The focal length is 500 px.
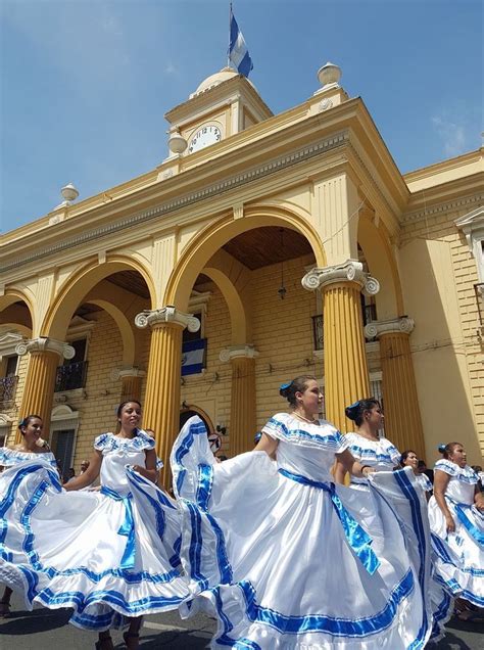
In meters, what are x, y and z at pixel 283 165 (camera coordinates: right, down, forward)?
(0.87, -3.35, 10.53)

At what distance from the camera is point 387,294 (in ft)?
38.0

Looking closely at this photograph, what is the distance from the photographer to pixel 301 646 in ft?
9.02

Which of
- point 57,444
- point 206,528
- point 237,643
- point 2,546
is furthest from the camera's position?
point 57,444

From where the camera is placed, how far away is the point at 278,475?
3.49 m

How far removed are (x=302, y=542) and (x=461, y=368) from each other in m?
8.66

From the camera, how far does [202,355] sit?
48.4 ft

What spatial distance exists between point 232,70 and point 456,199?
438 inches

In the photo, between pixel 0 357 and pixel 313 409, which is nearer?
pixel 313 409

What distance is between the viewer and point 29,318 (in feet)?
58.3

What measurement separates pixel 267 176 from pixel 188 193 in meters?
2.17

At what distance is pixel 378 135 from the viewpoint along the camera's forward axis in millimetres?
10617

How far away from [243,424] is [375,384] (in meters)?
3.46

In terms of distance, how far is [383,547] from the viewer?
348cm

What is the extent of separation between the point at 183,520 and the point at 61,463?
49.1ft

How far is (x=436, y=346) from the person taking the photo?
1104 centimetres

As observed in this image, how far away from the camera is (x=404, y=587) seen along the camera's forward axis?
3273 millimetres

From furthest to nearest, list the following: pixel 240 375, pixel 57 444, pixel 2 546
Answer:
1. pixel 57 444
2. pixel 240 375
3. pixel 2 546

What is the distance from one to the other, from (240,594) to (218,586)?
0.46 ft

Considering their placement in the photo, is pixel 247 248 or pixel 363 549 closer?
pixel 363 549

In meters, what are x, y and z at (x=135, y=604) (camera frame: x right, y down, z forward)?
(-0.71, 1.86, 3.34)

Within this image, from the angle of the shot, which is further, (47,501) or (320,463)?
(47,501)

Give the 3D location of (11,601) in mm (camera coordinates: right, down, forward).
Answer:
(-2488, 2984, 5426)
